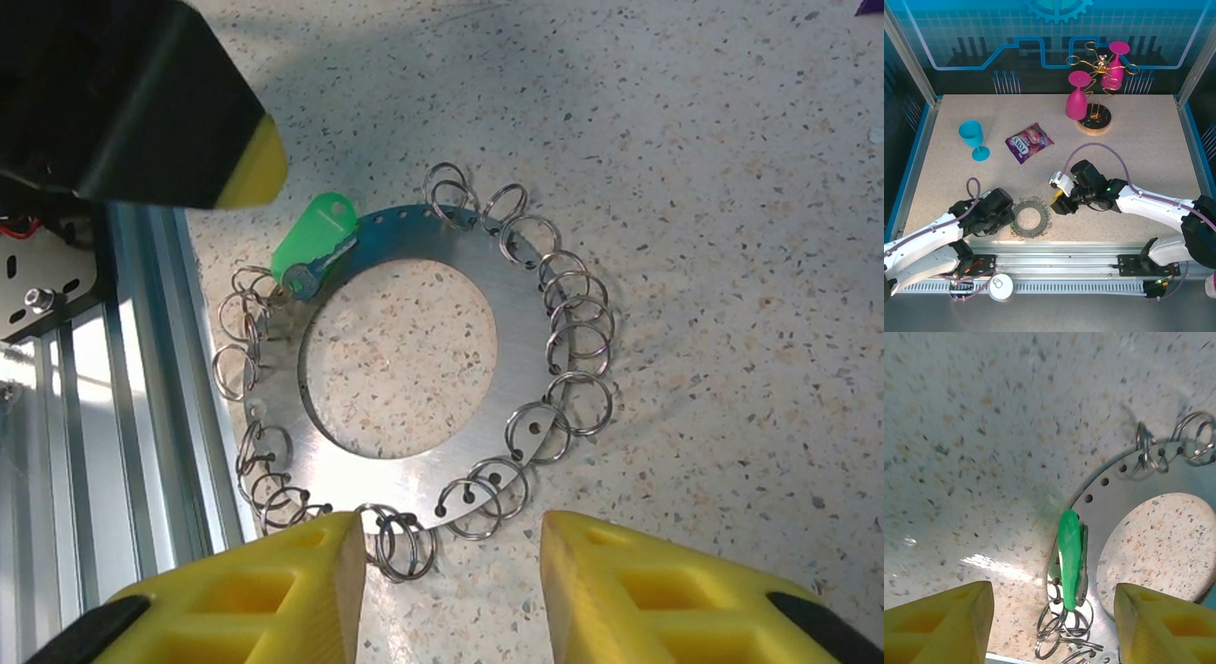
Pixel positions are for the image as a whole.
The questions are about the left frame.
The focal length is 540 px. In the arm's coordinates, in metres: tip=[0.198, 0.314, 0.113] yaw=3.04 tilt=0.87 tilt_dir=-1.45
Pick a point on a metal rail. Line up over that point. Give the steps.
Metal rail: at (137, 415)
Where the gripper would land: (527, 544)
Error right in the picture ~ -0.180 m
Error up in the picture ~ 0.057 m
Picture right, in the arm's axes = (cos(yaw), sin(yaw)) = (cos(3.04), sin(3.04)) = (-0.995, 0.101)
Picture up, in the arm's axes = (-sin(yaw), cos(yaw)) = (-0.101, -0.995)
Move = error right * picture right + error up * picture up = -0.180 * (-0.995, 0.101) + 0.057 * (-0.101, -0.995) = (0.173, -0.075) m
New position = tip + move = (0.198, 0.314) + (0.173, -0.075) = (0.371, 0.239) m
Length of the move = sqrt(0.173**2 + (-0.075)**2) = 0.189 m
Lined up before moving (within 0.02 m)? 0.189 >= 0.02, so no
